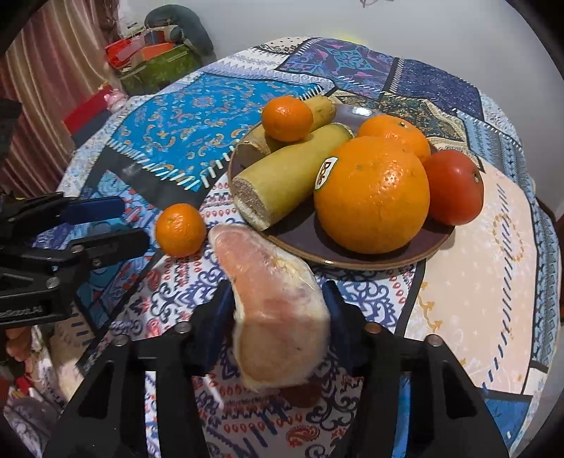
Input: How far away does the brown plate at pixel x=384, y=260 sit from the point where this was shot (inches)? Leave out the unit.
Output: 4.3
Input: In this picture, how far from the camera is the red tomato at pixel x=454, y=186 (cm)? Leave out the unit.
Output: 9.2
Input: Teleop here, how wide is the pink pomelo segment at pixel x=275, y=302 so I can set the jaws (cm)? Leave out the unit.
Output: 4.4
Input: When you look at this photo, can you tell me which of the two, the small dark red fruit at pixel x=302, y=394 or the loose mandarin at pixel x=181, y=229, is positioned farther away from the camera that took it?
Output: loose mandarin
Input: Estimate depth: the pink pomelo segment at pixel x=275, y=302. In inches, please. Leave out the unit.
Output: 4.0
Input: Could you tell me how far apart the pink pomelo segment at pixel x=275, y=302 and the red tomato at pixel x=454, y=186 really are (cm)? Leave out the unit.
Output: 12.0
